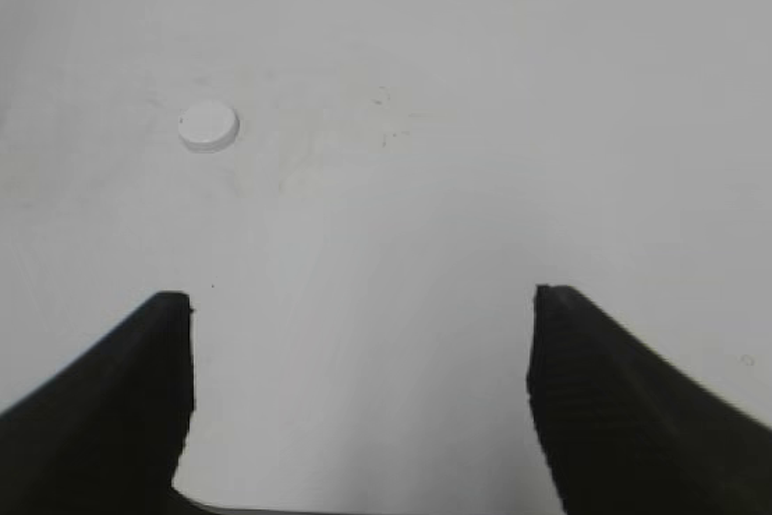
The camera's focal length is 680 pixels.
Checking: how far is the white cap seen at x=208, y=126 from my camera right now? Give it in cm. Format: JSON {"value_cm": 45.4}
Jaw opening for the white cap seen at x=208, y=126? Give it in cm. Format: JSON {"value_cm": 3.9}
